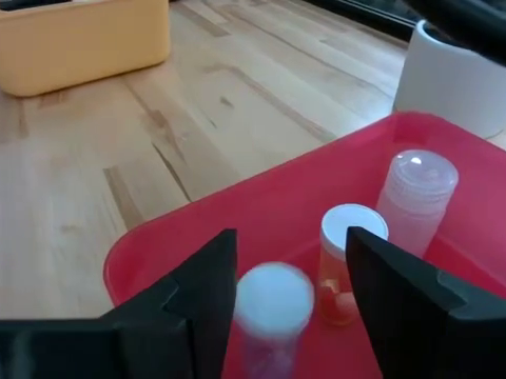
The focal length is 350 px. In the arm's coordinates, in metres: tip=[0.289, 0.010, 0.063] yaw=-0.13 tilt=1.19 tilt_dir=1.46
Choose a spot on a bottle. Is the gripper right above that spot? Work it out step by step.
Bottle: at (271, 305)
Spot straight below the gripper: (299, 273)
Error right in the picture ~ -0.010 m
Error up in the picture ~ -0.011 m
Picture right, in the arm's axes = (cos(yaw), sin(yaw)) = (cos(-0.13), sin(-0.13)) = (0.992, -0.130)
Picture up, in the arm's axes = (-sin(yaw), cos(yaw)) = (0.130, 0.992)
Move = error right * picture right + error up * picture up = -0.010 * (0.992, -0.130) + (-0.011) * (0.130, 0.992) = (-0.011, -0.010) m
New position = tip + move = (0.289, 0.010) + (-0.011, -0.010) = (0.278, 0.000) m
Length of the move = sqrt((-0.011)**2 + (-0.010)**2) = 0.015 m
Lined up (within 0.02 m)? 0.015 < 0.02, so yes
